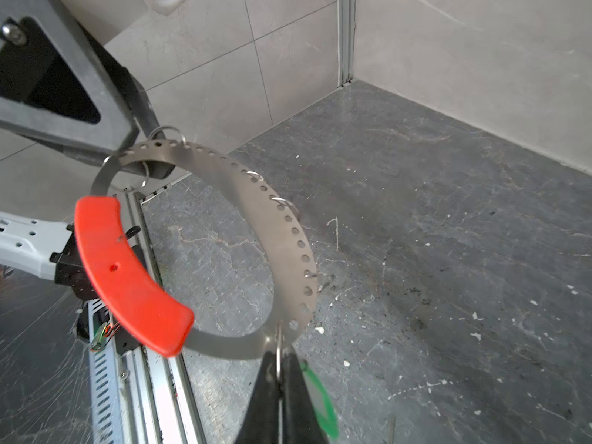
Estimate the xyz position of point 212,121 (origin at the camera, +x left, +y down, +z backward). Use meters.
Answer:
(0.232, -0.258, -0.674)

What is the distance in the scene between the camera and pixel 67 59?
0.309 feet

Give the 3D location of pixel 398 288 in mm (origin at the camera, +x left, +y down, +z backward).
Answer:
(-151, 93, -382)

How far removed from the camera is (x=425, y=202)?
0.466 metres

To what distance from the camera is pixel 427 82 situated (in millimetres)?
627

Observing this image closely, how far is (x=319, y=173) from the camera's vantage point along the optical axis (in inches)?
21.95

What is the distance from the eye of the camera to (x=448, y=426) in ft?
0.938

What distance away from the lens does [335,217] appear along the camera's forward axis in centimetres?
47.8

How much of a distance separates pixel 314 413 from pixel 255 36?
2.437 feet

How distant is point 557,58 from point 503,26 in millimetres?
101

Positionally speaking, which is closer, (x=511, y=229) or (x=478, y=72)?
(x=511, y=229)

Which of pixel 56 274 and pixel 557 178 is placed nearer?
pixel 56 274

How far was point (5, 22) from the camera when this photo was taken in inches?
3.55

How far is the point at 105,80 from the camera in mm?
99

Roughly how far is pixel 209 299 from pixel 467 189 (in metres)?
0.492

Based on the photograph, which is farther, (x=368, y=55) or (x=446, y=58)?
(x=368, y=55)

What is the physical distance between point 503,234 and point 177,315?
0.485m

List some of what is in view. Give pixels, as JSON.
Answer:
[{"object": "green-tagged small metal key", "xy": [321, 399]}, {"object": "thin grey metal keyring", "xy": [285, 238]}]
